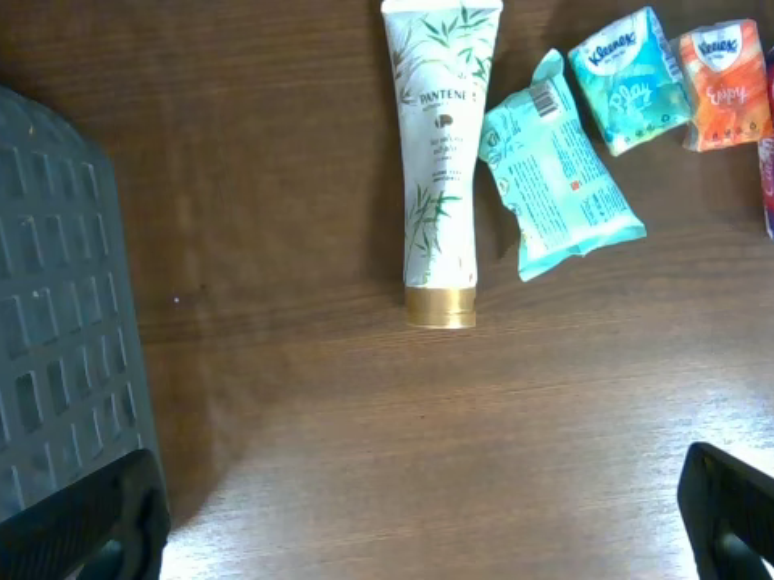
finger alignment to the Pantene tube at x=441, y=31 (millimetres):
10 right and 74 up
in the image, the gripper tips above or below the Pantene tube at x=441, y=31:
below
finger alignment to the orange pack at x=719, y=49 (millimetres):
186 right and 65 up
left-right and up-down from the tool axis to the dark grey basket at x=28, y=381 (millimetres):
186 left and 73 down
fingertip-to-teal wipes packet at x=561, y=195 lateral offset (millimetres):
85 right
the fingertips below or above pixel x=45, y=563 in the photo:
above
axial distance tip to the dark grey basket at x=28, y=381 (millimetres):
128
